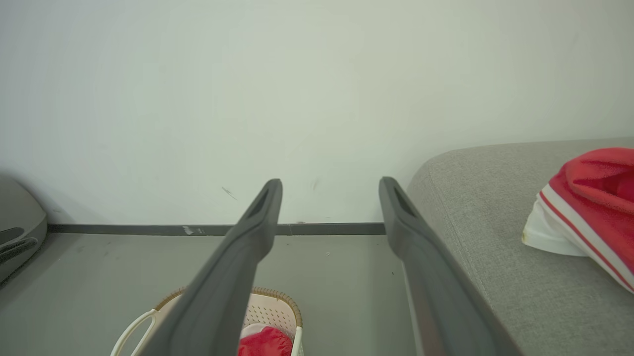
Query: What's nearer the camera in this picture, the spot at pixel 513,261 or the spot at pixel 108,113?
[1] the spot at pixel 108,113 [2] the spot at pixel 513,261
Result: 2
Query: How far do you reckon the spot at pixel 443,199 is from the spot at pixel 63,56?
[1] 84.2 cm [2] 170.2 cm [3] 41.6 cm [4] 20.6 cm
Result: 1
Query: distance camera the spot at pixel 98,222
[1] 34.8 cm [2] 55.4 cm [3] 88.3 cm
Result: 3
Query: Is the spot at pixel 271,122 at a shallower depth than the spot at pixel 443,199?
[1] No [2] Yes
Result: 1
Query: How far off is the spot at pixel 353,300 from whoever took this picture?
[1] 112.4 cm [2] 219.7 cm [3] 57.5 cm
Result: 3
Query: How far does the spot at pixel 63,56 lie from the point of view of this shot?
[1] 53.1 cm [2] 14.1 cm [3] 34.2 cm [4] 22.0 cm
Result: 1
